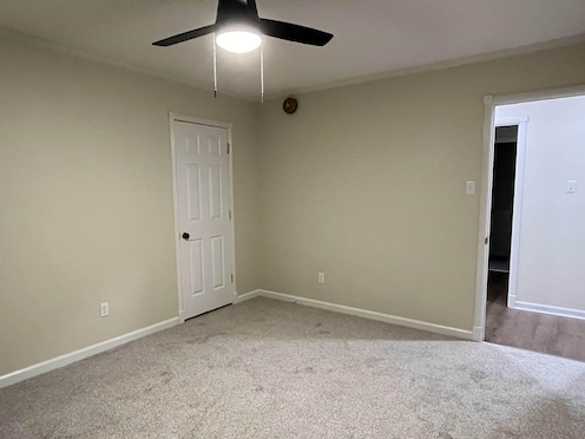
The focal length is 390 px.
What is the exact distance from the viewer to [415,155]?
142 inches

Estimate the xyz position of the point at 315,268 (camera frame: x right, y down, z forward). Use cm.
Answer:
(25, 55, 437)

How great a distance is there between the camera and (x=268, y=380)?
8.90 feet

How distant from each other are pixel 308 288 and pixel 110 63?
2.93 m

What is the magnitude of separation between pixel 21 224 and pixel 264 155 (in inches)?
103

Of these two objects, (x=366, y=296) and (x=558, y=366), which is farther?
(x=366, y=296)

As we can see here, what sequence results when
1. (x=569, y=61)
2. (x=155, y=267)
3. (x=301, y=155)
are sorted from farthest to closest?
(x=301, y=155) > (x=155, y=267) > (x=569, y=61)

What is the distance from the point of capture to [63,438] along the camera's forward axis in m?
2.07

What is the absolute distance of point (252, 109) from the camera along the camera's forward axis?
461cm

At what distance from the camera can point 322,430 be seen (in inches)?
84.6

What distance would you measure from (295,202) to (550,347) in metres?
2.73

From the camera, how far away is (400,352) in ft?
10.4

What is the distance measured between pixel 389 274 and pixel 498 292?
2.00 meters

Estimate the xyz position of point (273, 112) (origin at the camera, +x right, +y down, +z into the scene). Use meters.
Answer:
(-0.23, -1.21, 4.50)

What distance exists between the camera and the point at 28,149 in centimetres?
272

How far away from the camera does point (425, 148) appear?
11.7ft

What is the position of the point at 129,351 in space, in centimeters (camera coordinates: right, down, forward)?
(-136, 109, 320)

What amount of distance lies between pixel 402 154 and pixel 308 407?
2381mm

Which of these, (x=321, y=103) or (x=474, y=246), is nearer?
(x=474, y=246)

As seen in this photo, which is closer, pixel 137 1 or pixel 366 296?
pixel 137 1

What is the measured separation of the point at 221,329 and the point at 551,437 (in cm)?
262

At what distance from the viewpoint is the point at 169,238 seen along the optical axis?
147 inches

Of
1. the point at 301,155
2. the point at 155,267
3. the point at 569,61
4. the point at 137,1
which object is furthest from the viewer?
the point at 301,155
